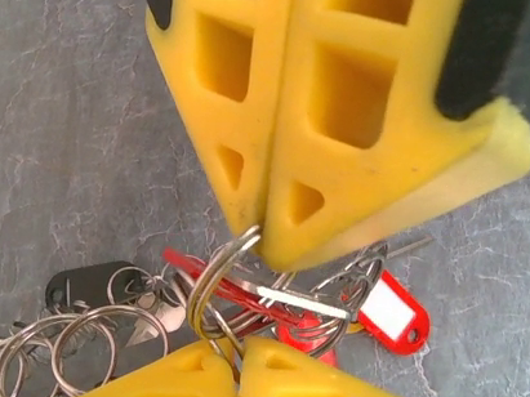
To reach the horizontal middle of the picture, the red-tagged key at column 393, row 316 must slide left.
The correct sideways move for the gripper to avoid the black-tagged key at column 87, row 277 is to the right.
